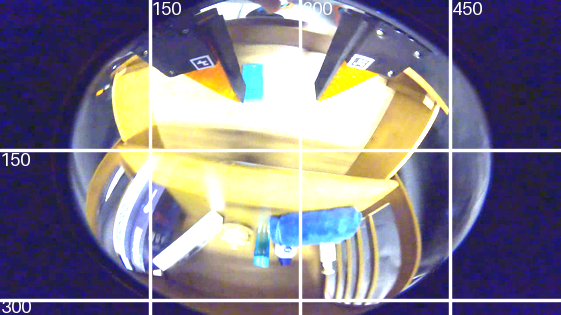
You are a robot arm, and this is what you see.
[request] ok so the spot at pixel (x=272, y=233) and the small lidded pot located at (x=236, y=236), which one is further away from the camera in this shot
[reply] The small lidded pot located at (x=236, y=236)
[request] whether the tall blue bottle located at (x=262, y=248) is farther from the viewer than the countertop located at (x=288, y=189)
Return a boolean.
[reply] True
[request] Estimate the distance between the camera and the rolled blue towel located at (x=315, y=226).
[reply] Roughly 24.2 cm
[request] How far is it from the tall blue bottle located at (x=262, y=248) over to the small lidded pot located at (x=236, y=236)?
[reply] Roughly 8.4 cm
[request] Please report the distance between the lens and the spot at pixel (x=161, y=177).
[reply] Roughly 22.0 cm
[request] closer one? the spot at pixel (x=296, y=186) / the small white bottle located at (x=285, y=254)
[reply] The spot at pixel (x=296, y=186)
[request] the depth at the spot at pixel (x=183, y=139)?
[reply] Roughly 29.0 cm
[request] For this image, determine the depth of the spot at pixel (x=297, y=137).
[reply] Roughly 28.1 cm
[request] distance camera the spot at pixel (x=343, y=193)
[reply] Roughly 22.5 cm
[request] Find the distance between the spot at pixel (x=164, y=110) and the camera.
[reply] Roughly 23.6 cm
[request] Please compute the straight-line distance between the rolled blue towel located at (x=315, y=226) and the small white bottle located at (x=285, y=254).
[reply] Roughly 20.9 cm
